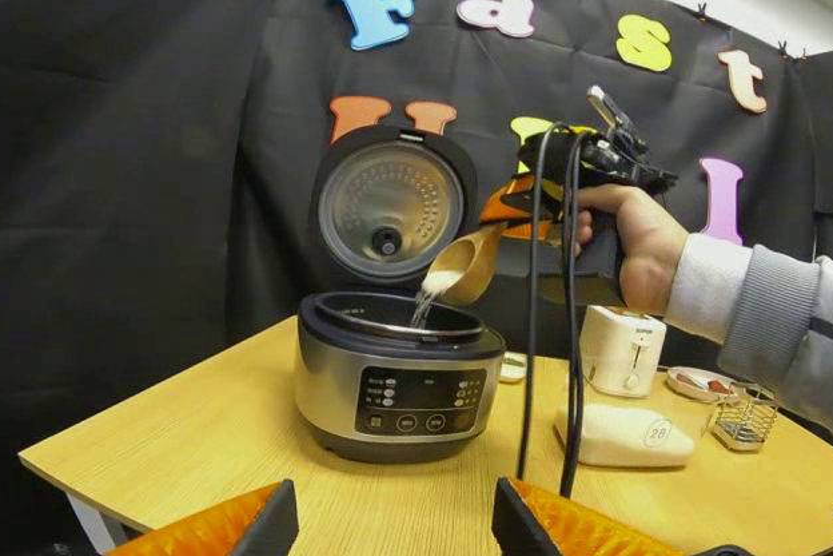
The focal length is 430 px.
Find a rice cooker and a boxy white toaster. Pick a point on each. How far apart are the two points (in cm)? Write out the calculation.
Rice cooker: at (394, 381), depth ≈ 36.3 cm
Boxy white toaster: at (620, 334), depth ≈ 68.1 cm
Gap in the image plane ≈ 37.9 cm
Depth gap = 68.1 - 36.3 = 31.8 cm
Distance = sqrt(gap in the image plane^2 + depth gap^2) = sqrt(37.9^2 + 31.8^2) = 49.5 cm
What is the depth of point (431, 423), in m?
0.38
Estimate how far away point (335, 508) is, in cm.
31.8
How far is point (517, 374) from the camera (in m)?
0.73
